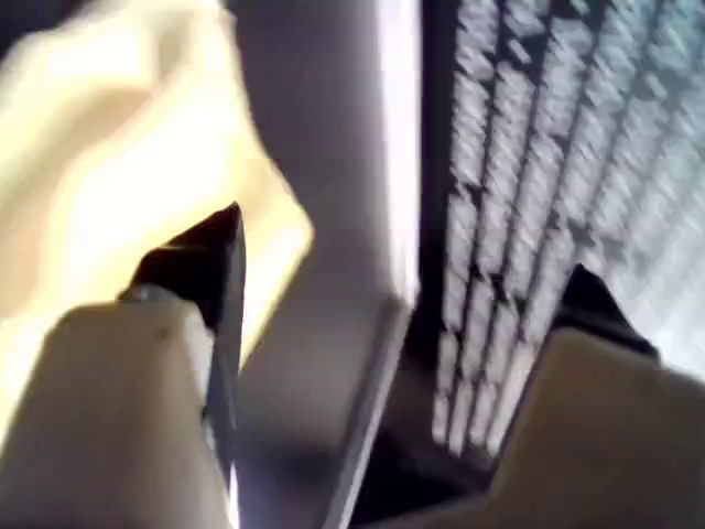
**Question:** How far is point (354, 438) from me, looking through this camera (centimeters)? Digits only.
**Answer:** 73.8

